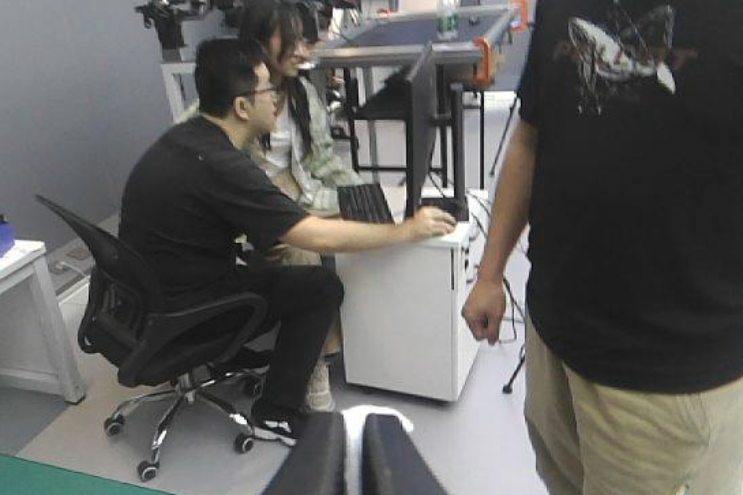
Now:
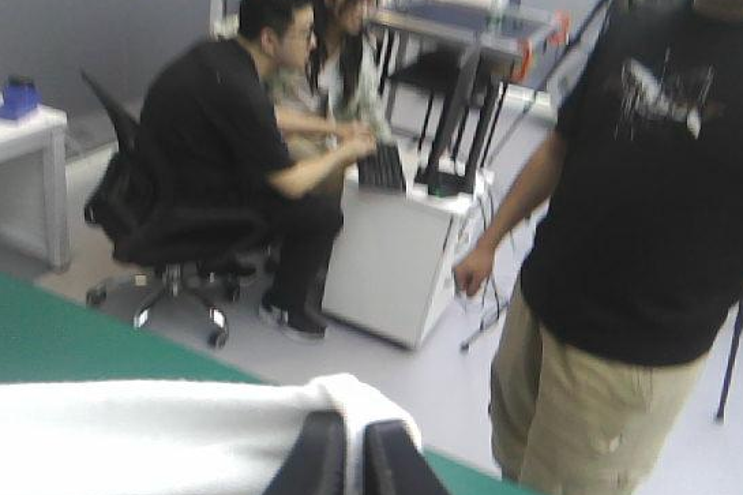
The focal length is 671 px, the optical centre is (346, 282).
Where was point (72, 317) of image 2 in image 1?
[21, 477]
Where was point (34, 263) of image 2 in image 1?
[52, 401]
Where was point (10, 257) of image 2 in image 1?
[26, 401]
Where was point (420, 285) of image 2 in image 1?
[439, 330]
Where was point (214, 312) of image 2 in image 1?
[233, 414]
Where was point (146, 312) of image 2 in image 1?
[165, 431]
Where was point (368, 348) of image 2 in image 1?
[404, 408]
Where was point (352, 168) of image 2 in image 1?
[338, 221]
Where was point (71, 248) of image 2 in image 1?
[83, 378]
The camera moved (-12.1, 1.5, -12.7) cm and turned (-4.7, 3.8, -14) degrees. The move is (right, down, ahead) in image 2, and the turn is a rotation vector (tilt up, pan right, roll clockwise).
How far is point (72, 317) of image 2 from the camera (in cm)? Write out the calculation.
Same point in image 1: (21, 477)
Lens distortion: small
Corrected for the turn = (21, 477) rotated by (4.7, -3.8, 14) degrees = (-62, 334)
Shift in x = -62 − 72 = -134 px
Pixels from centre = -62 − 346 = -408 px
Depth = (focal length × move right − pixels from centre × move ahead) ÷ shift = (671 × (-12.1) − (-408) × (-12.7)) ÷ (-134) = (-8119.1 − 5181.6) ÷ (-134) = -13300.7 ÷ (-134) = 99.3 cm
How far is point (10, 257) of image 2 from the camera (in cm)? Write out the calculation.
Same point in image 1: (26, 401)
Lens distortion: small
Corrected for the turn = (26, 401) rotated by (4.7, -3.8, 14) degrees = (-41, 260)
Shift in x = -41 − 10 = -51 px
Pixels from centre = -41 − 346 = -387 px
Depth = (focal length × move right − pixels from centre × move ahead) ÷ shift = (671 × (-12.1) − (-387) × (-12.7)) ÷ (-51) = (-8119.1 − 4914.9) ÷ (-51) = -13034 ÷ (-51) = 255.6 cm
